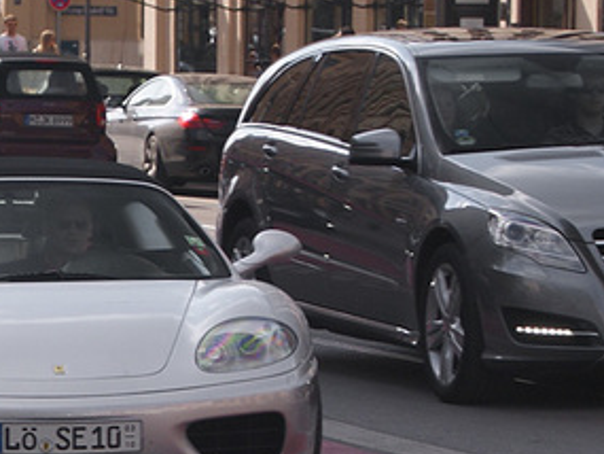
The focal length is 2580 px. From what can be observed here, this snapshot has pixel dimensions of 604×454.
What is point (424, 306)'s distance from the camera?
1240 centimetres

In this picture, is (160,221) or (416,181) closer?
(160,221)

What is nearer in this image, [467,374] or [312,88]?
[467,374]

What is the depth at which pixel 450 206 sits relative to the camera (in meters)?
12.1

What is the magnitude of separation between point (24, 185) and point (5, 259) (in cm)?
39

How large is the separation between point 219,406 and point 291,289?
5615mm

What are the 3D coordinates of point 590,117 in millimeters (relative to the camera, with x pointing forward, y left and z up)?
(12810, -1433, 543)

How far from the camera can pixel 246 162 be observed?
1466 cm

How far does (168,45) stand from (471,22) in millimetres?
13850

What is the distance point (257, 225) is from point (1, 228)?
502cm

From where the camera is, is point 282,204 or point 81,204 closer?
point 81,204

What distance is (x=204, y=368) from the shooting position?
8488 millimetres

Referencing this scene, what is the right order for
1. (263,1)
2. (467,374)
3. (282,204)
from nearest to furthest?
(467,374) < (282,204) < (263,1)

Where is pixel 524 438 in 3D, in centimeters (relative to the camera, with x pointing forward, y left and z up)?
(1092, -94, -89)

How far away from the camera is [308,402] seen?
865cm

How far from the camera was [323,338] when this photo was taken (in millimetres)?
15643

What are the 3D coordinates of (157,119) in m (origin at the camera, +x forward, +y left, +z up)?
(31.12, 1.73, 1.29)

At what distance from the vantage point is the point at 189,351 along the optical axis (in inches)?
335

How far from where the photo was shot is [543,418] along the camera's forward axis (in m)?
11.6

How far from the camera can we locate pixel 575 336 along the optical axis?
37.7 ft

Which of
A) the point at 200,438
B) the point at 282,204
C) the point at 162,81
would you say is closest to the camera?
the point at 200,438

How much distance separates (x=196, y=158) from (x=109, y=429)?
22042 mm

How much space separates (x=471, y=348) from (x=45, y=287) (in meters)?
3.32
